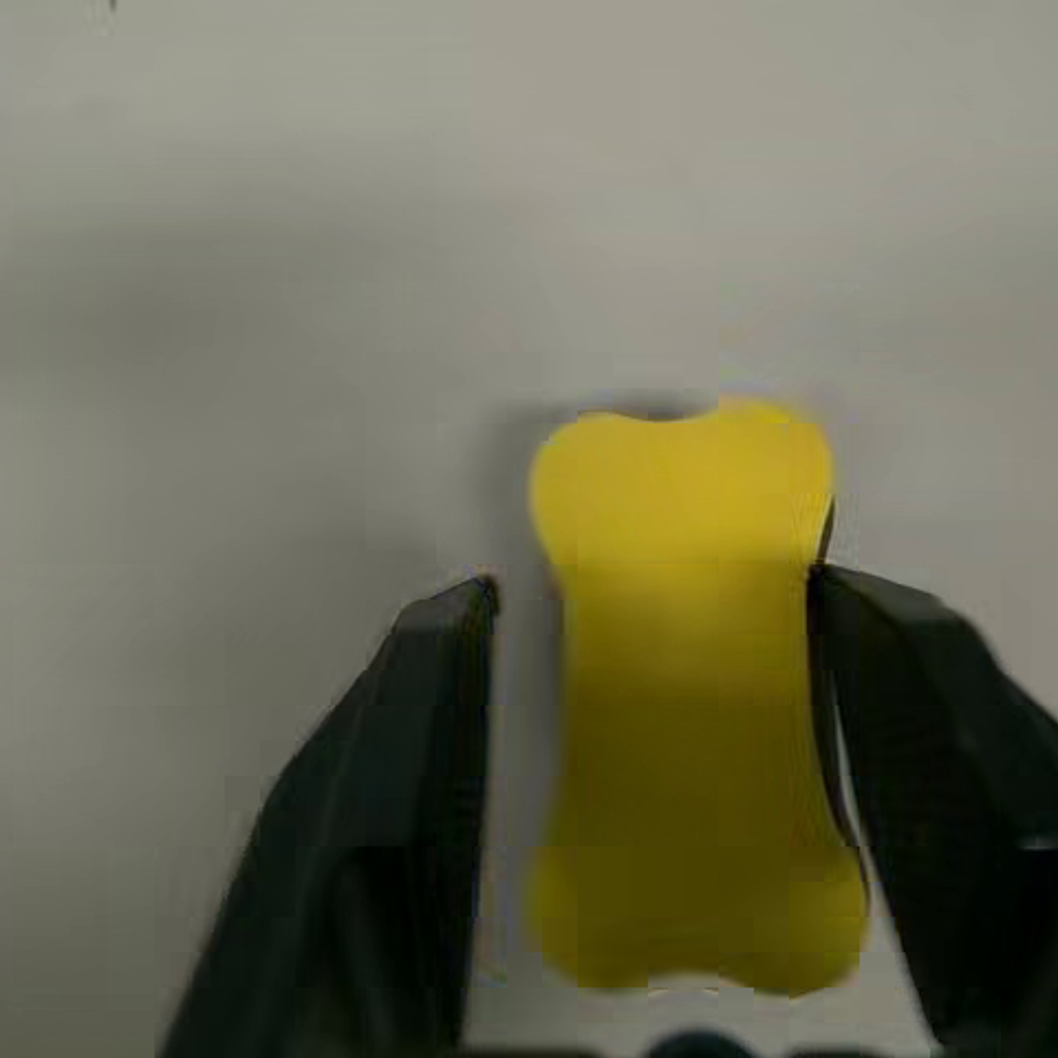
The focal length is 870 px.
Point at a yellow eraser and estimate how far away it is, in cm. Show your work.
Position in the image: (688, 684)
Opposite edges: (696, 415), (696, 975)
Size in pixels = 975 - 415 = 560 px
True size: about 6.1 cm
Distance = focal length * true size / size in pixels = 870 * 6.1 / 560 = 9.5 cm
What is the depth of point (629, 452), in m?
0.10
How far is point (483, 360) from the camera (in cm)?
13.7
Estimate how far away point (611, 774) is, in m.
0.09
